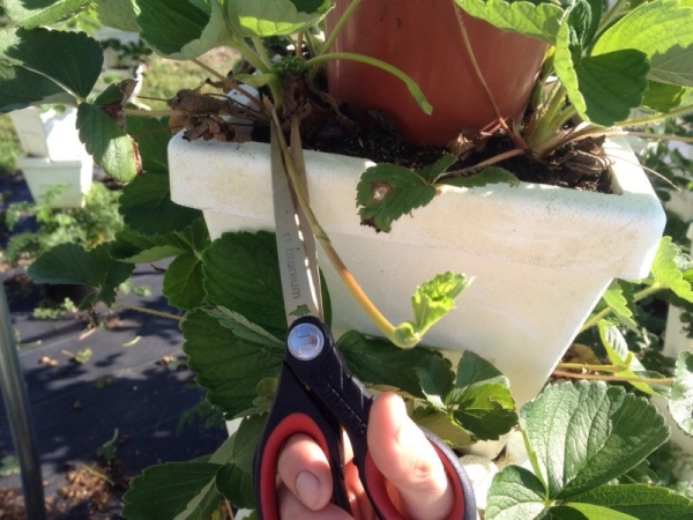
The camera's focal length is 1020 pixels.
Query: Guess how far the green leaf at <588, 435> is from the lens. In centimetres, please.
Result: The camera is 51.1cm from the green leaf at <588, 435>.
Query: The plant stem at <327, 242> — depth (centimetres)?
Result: That's 46.9cm.
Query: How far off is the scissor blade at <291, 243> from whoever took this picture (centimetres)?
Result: Close to 48.2cm.
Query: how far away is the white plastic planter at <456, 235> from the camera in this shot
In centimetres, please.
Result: 48.0cm from the camera.
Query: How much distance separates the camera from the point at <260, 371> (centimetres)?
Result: Close to 52.3cm.
